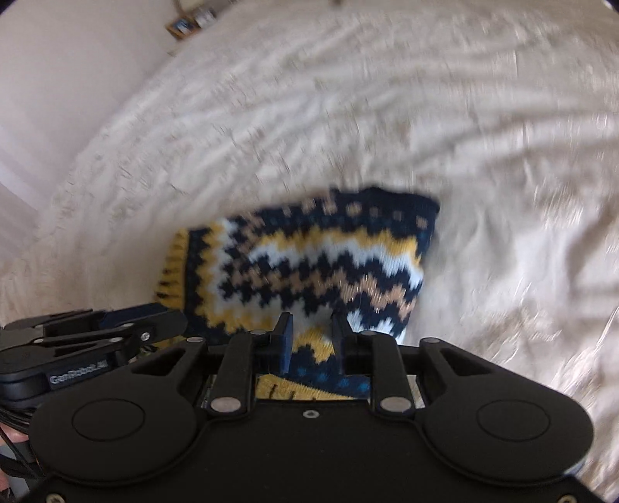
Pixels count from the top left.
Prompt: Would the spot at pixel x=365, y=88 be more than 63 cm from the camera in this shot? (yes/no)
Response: No.

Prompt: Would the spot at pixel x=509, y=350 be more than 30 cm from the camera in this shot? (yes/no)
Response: No.

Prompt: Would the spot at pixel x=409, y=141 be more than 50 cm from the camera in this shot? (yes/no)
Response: No.

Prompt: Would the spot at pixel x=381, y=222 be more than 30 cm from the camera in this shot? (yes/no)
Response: No.

